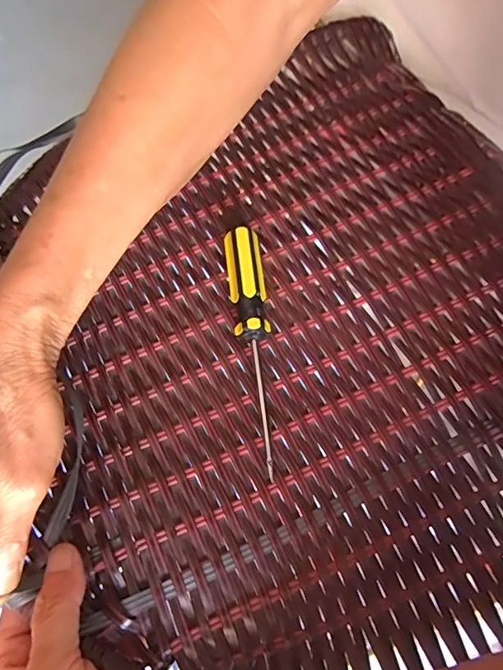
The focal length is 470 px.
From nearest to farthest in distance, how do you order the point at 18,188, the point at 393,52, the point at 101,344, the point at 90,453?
the point at 90,453 < the point at 101,344 < the point at 18,188 < the point at 393,52

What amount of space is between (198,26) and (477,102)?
30.6cm

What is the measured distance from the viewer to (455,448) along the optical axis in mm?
238

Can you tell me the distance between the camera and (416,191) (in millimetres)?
317

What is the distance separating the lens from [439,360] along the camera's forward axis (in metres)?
0.261

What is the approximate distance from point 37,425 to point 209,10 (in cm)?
18.8

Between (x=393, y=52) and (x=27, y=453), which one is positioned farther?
(x=393, y=52)

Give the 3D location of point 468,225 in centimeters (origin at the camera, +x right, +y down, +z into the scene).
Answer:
(13.2, -6.5, 30.5)

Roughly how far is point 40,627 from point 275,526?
0.108 m

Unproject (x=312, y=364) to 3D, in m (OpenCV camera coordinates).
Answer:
(0.033, 0.017, 0.262)

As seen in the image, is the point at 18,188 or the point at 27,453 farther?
the point at 18,188

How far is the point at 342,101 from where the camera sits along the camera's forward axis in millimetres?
355

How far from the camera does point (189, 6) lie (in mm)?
211

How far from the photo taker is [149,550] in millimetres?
206

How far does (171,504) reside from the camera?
218 millimetres

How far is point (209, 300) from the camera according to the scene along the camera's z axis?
0.918 ft

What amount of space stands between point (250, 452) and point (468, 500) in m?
0.106

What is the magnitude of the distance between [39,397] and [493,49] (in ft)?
1.448

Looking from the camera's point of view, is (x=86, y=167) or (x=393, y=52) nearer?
(x=86, y=167)

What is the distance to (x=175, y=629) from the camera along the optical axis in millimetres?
193

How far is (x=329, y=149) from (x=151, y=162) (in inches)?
6.39

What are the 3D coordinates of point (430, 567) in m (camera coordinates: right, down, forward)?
(0.082, 0.108, 0.212)

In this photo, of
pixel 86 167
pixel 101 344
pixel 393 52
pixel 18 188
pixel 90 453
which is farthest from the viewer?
pixel 393 52
